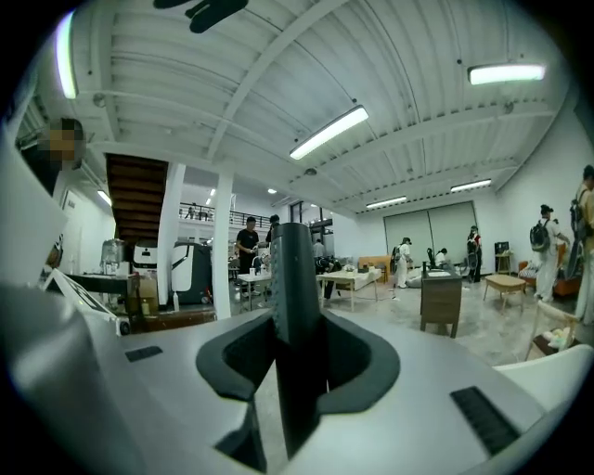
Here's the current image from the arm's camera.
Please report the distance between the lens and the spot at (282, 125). ~169 centimeters.
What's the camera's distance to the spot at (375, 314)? ~218 centimeters.
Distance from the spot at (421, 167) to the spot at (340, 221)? ~359 centimeters.
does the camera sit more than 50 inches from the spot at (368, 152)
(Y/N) Y.
